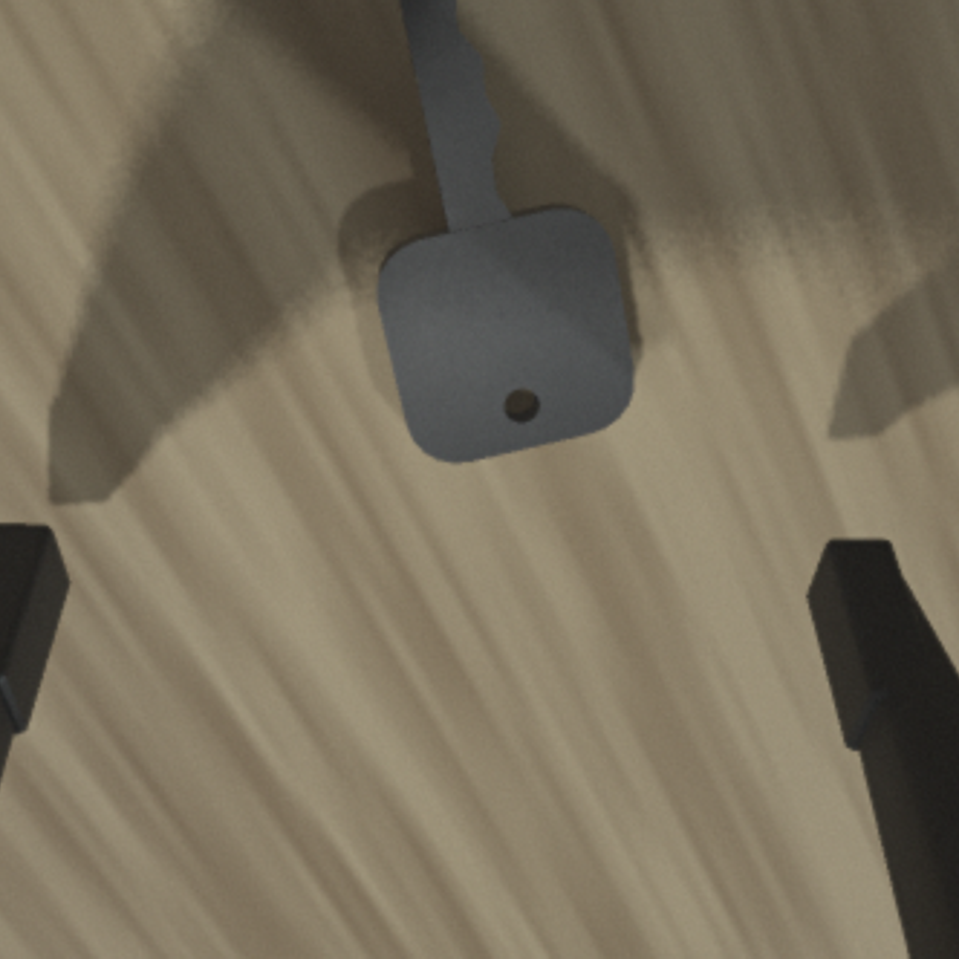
[request] How much reach is still needed along the approach axis to get level with the key?
[reply] about 2.2 cm
[request] How much reach is still needed along the approach axis to get level with the surface at (x=928, y=85)?
[reply] about 3.6 cm
[request] How much reach is still needed along the approach axis to get level with the surface at (x=47, y=319)?
[reply] about 1.8 cm
[request] Should you shift left or right to be lined up with the surface at (x=47, y=319)?
[reply] left
[request] Is the surface at (x=928, y=85) leftward or rightward of the gripper?
[reply] right
[request] For the key, what's the left/right correction for the gripper?
[reply] right 0.5 cm
